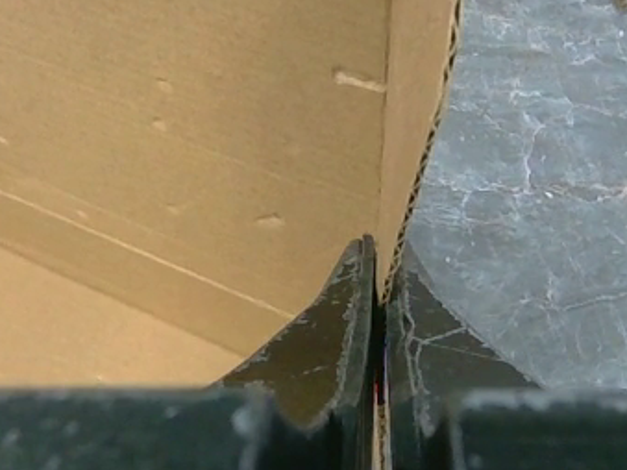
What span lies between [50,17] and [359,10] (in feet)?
0.286

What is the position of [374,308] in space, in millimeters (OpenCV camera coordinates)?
(9, 11, 109)

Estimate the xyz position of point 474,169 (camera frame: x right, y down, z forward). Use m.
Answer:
(0.085, -0.035, 0.373)

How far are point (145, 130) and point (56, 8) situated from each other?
0.133ft

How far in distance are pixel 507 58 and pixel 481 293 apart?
0.144 m

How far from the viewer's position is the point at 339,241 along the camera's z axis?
0.675ft

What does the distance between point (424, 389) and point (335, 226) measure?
12.4 centimetres

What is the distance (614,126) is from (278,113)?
27.8 cm

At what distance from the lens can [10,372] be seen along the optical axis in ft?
1.072

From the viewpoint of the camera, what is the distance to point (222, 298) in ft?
0.916

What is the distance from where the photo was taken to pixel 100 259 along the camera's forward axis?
304mm

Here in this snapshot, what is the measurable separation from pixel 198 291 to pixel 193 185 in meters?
0.075

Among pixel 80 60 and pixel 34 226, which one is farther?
pixel 34 226

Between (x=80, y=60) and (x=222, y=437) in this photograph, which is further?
(x=80, y=60)

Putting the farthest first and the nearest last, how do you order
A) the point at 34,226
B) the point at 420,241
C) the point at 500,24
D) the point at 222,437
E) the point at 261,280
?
1. the point at 500,24
2. the point at 420,241
3. the point at 34,226
4. the point at 261,280
5. the point at 222,437

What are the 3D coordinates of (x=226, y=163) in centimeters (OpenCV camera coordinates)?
(-2.3, -2.0, 19.9)

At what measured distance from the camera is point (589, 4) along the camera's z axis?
1.369 feet

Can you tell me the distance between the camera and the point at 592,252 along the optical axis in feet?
1.164

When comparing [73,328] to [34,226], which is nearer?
[34,226]

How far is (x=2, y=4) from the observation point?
0.185 meters

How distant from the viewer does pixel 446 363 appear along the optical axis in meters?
0.085

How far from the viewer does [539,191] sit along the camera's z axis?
0.368 m

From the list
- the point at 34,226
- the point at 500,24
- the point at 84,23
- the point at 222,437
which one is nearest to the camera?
the point at 222,437
